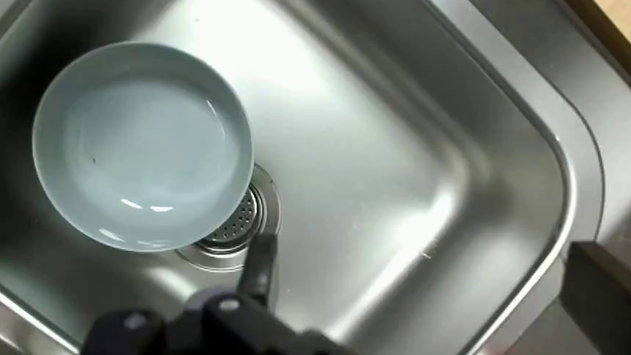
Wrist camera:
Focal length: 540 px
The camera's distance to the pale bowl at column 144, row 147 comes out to 20 in.
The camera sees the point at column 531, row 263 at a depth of 18 in.
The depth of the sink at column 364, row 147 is 22 in.
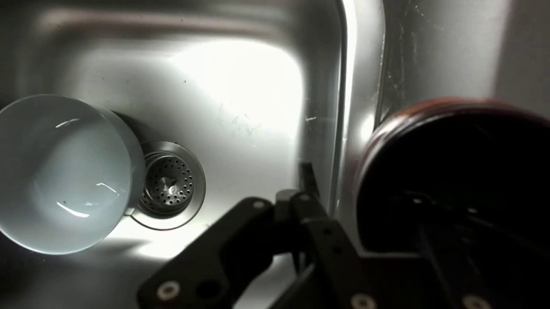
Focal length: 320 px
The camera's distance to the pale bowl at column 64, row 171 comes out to 17 in.
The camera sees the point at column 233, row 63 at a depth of 15 in.
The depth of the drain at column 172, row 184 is 16 in.
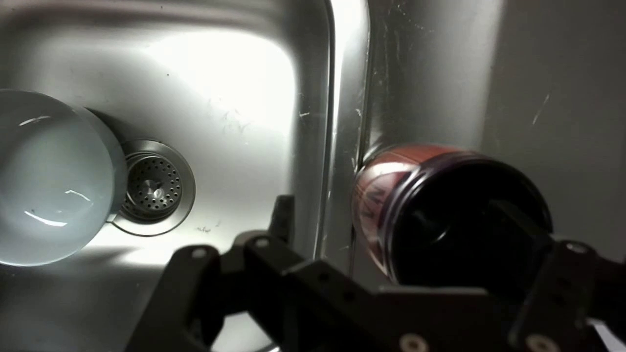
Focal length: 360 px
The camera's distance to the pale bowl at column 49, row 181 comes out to 17 in.
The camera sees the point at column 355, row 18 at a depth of 11 in.
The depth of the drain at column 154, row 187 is 17 in.
